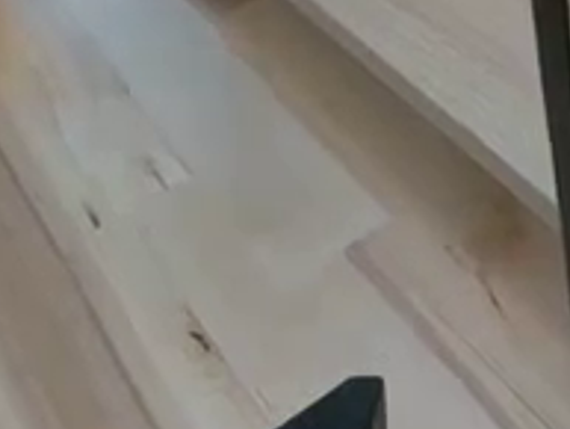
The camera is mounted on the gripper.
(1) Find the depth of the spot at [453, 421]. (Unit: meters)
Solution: 0.264 meters.
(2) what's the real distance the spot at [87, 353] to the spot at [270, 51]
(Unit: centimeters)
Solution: 14.6 centimeters.
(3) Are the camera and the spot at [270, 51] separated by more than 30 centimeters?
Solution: Yes.
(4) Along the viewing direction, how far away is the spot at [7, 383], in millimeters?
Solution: 325 millimeters.
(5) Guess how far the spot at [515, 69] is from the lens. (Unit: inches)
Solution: 11.1 inches.
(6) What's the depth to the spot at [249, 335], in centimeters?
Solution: 30.7 centimeters.
